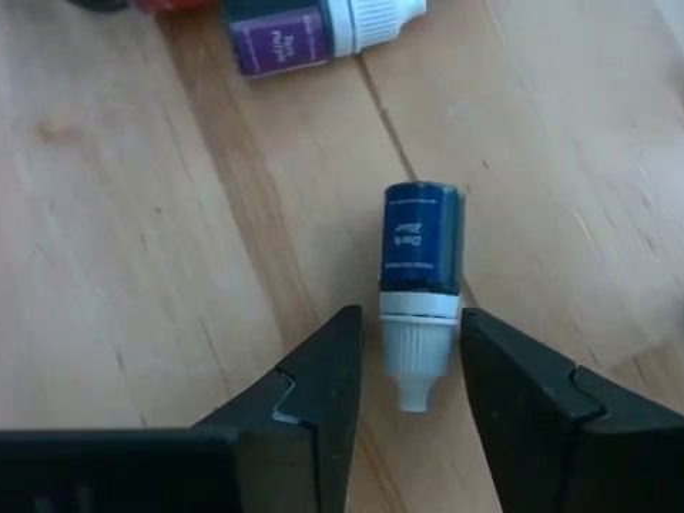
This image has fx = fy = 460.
- more distant of the dark blue bottle located at x=419, y=250 / pixel x=301, y=67: Pixel x=301, y=67.
- distance from camera to the table located at x=91, y=257: 112 mm.
- camera-to-pixel x=620, y=213 distance: 114 mm.
- distance from camera to pixel x=61, y=485: 37 mm.
- shallower of pixel x=563, y=287 and pixel x=335, y=445: Pixel x=335, y=445.
- which farther pixel x=451, y=157 vs pixel x=305, y=361: Pixel x=451, y=157.
